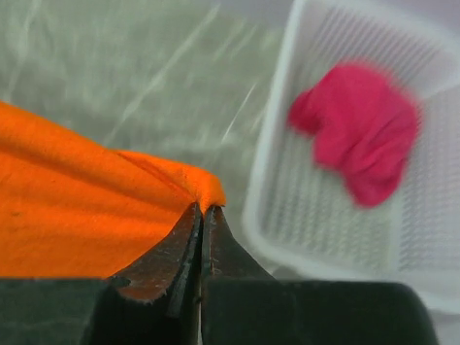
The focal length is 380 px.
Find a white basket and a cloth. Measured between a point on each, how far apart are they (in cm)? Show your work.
White basket: pixel (418, 240), depth ≈ 47.2 cm
Cloth: pixel (362, 119), depth ≈ 47.0 cm
Gap across the image ≈ 16.7 cm
Depth gap = 47.2 - 47.0 = 0.2 cm
Total distance = √(gap across the image² + depth gap²) = √(16.7² + 0.2²) = 16.7 cm
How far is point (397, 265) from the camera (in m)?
0.484
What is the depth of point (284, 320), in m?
0.032
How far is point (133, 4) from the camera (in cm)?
54.1
